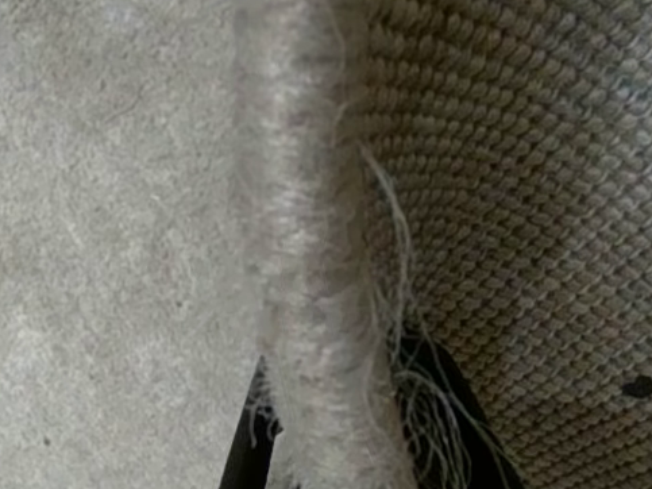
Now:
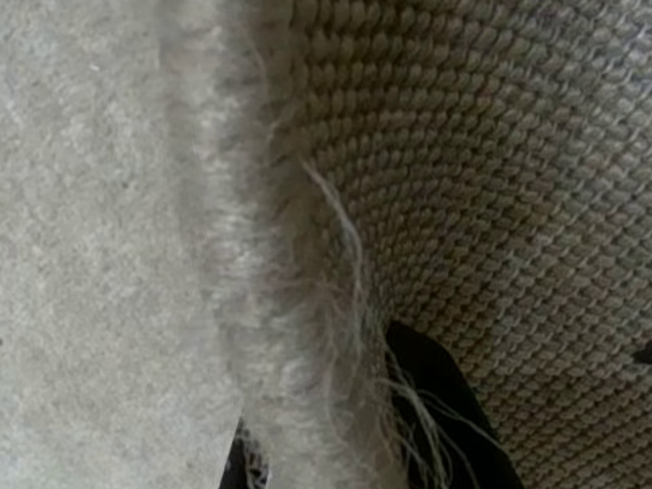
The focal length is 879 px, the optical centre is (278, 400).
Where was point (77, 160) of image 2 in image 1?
[134, 279]
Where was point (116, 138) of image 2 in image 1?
[173, 261]
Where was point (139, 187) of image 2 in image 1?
[193, 306]
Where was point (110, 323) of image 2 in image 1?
[157, 429]
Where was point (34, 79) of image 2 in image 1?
[96, 204]
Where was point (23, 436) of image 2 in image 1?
out of view
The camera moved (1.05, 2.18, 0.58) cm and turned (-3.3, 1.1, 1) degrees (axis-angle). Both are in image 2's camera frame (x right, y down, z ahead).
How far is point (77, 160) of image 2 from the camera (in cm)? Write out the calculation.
In image 1: (134, 279)
Lens distortion: small
With the camera's turn undone = (134, 279) rotated by (3.3, -1.1, -1) degrees = (113, 229)
Shift in y = 229 - 160 = 69 px
Pixels from centre = 229 - 400 = -171 px
Depth = (focal length · move down - pixels from centre · move ahead) / shift = (879 · 2.18 - (-171) · 0.58) / 69 = (1916.22 - (-99.18)) / 69 = 2015.4 / 69 = 29.2 cm
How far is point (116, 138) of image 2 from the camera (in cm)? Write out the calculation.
In image 1: (173, 261)
Lens distortion: small
With the camera's turn undone = (173, 261) rotated by (3.3, -1.1, -1) degrees = (152, 210)
Shift in y = 210 - 138 = 72 px
Pixels from centre = 210 - 400 = -190 px
Depth = (focal length · move down - pixels from centre · move ahead) / shift = (879 · 2.18 - (-190) · 0.58) / 72 = (1916.22 - (-110.2)) / 72 = 2026.42 / 72 = 28.1 cm
